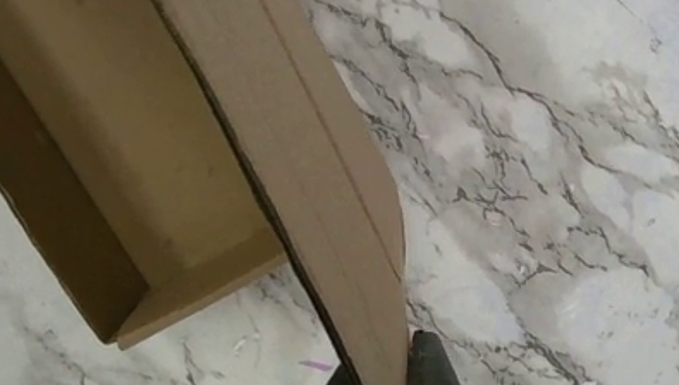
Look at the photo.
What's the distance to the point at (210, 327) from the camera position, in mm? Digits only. 275
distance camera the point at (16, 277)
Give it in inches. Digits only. 10.8
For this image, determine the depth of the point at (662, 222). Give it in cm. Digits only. 26.7
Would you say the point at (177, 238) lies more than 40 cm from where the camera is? no
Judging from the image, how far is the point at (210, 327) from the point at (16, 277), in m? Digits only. 0.068
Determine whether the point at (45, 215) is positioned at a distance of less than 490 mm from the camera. yes
